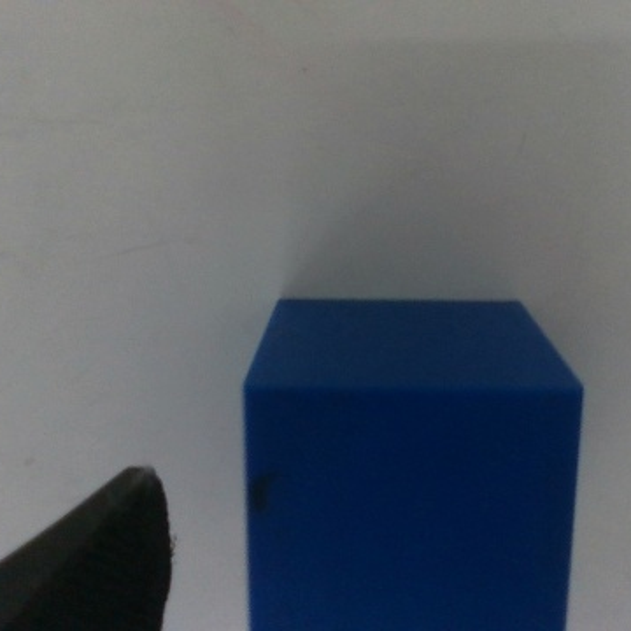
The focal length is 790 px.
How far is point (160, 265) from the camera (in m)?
0.16
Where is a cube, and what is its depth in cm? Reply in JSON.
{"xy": [409, 460], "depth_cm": 11.7}
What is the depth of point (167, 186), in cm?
15.9
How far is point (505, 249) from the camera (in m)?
0.16
